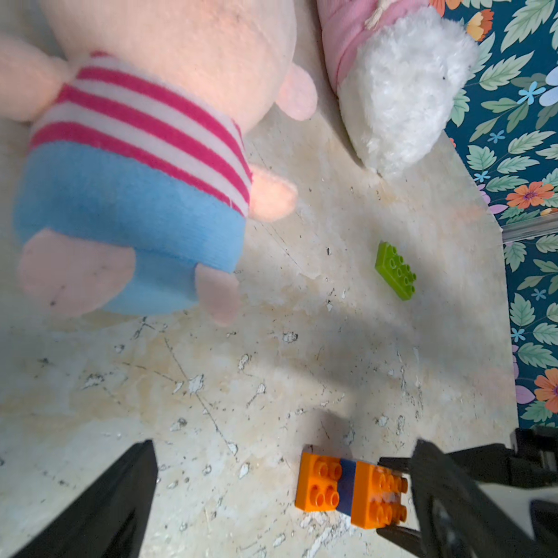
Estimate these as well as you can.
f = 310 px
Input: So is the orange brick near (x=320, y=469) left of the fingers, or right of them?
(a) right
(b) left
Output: (a)
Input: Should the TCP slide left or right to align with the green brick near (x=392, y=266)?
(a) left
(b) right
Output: (b)
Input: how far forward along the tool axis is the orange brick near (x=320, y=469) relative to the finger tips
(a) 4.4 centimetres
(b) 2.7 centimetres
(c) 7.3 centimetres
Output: (c)
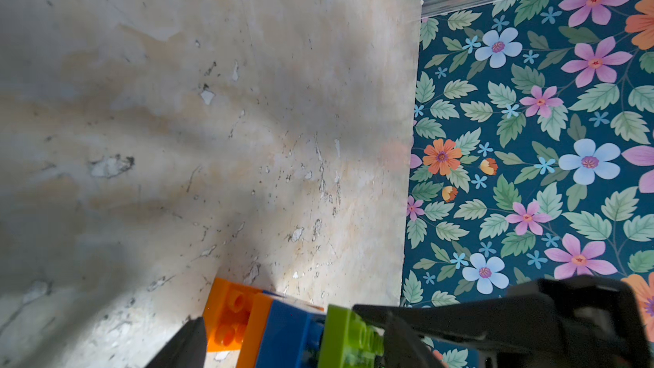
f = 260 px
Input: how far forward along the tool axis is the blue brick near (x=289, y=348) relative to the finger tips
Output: 0.6 centimetres
